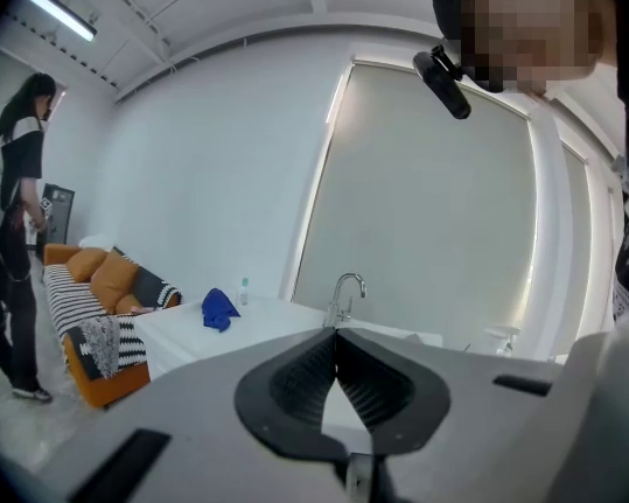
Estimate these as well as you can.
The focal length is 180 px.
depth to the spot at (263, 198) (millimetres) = 839
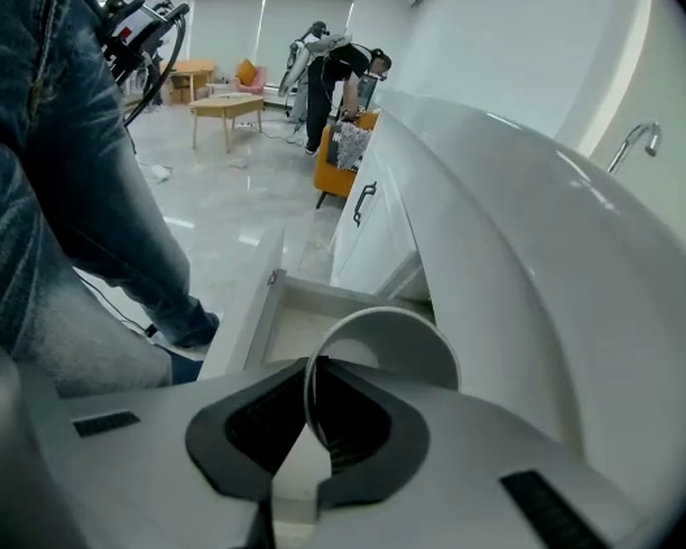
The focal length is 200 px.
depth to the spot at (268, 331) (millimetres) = 178
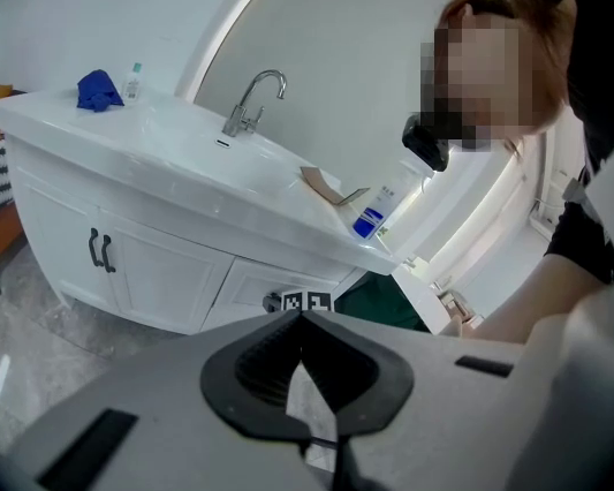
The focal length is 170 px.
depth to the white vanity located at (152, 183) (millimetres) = 174
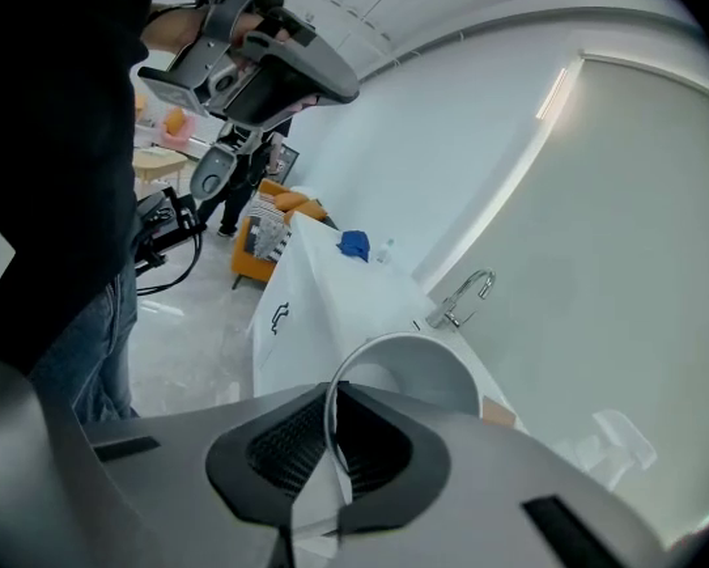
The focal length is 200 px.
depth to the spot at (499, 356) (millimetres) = 614
